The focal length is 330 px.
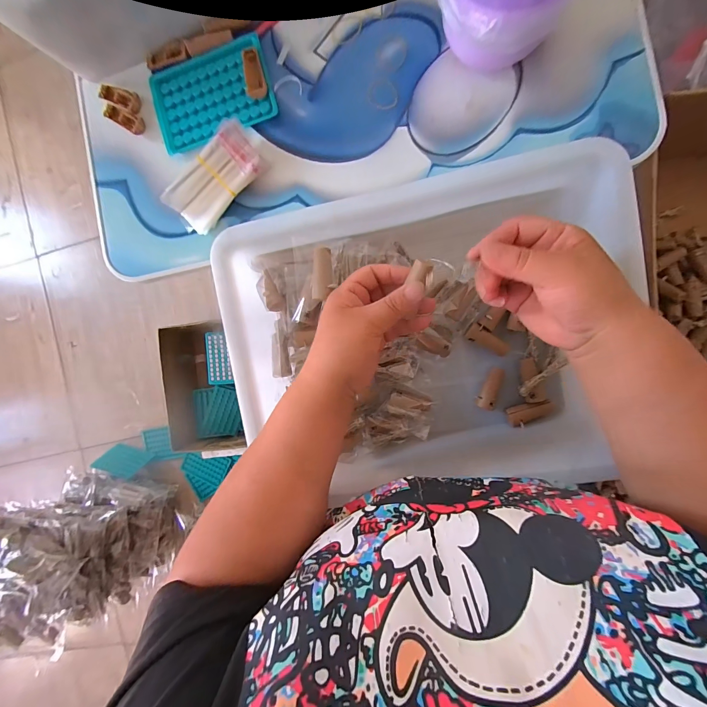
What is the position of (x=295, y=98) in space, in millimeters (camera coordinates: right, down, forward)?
(-62, -273, 351)

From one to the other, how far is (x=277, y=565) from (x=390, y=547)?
11.6 centimetres

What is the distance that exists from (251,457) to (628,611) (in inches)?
9.82

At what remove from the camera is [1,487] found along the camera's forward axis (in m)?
1.041

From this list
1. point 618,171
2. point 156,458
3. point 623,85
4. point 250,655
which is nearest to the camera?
point 250,655

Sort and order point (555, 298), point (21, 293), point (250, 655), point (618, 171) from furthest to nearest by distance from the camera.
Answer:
1. point (21, 293)
2. point (618, 171)
3. point (555, 298)
4. point (250, 655)

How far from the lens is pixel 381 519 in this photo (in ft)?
0.779

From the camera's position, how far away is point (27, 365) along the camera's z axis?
1073 millimetres

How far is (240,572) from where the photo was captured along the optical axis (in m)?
0.251

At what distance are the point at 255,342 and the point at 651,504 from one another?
36.3 centimetres

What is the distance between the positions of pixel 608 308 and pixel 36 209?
1513mm

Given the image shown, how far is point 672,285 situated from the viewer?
1.593 ft

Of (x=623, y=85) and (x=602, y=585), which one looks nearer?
(x=602, y=585)

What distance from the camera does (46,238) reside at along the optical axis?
1052 mm

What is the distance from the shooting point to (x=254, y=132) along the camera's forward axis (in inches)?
14.08

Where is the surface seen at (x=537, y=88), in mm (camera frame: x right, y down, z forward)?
(179, -258, 318)

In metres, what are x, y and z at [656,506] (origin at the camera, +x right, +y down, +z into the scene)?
(0.223, 0.113, 0.242)

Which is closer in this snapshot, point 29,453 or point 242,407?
point 242,407

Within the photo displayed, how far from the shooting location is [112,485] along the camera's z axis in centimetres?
84.2

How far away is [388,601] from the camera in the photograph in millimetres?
187

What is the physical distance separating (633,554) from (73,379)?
4.317 ft

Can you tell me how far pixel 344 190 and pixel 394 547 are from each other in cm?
33.0

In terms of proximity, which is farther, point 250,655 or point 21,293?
point 21,293
